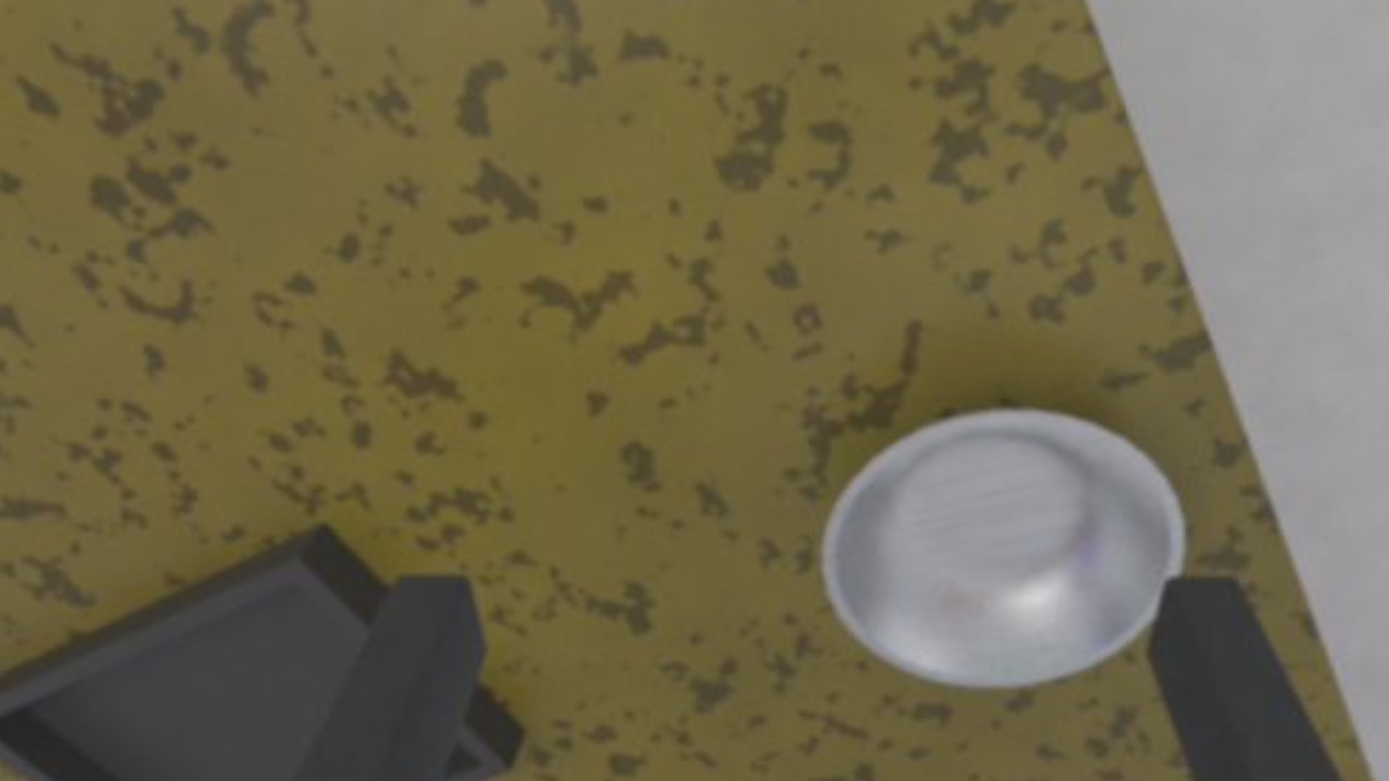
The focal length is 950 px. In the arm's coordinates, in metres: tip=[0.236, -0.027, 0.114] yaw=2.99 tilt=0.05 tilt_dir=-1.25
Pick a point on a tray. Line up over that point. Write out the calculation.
Tray: pixel (207, 697)
Spot straight below the gripper: (827, 260)
Offset right in the image ≈ -0.183 m
Offset up in the image ≈ -0.142 m
Image right, in the arm's axes = (cos(yaw), sin(yaw)) = (cos(2.99), sin(2.99)) = (-0.989, 0.151)
Image up, in the arm's axes = (-sin(yaw), cos(yaw)) = (-0.151, -0.989)
Move = offset right × image right + offset up × image up = -0.183 × (-0.989, 0.151) + (-0.142) × (-0.151, -0.989) = (0.202, 0.113) m
New position = tip + move = (0.236, -0.027) + (0.202, 0.113) = (0.438, 0.086) m
Length of the move = √(0.202² + 0.113²) = 0.231 m
Lined up to begin with (within 0.02 m)? 0.231 ≥ 0.02, so no
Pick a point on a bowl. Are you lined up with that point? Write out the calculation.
Bowl: pixel (1002, 547)
Spot straight below the gripper: (827, 260)
Offset right in the image ≈ 0.045 m
Offset up in the image ≈ -0.078 m
Image right, in the arm's axes = (cos(yaw), sin(yaw)) = (cos(2.99), sin(2.99)) = (-0.989, 0.151)
Image up, in the arm's axes = (-sin(yaw), cos(yaw)) = (-0.151, -0.989)
Move = offset right × image right + offset up × image up = 0.045 × (-0.989, 0.151) + (-0.078) × (-0.151, -0.989) = (-0.033, 0.084) m
New position = tip + move = (0.236, -0.027) + (-0.033, 0.084) = (0.203, 0.057) m
Length of the move = √((-0.033)² + 0.084²) = 0.090 m
Lined up (within 0.02 m)? 0.090 ≥ 0.02, so no
